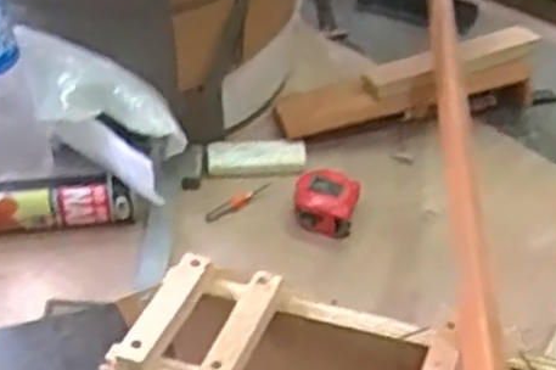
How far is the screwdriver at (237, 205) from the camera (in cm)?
89.4
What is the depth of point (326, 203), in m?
0.861
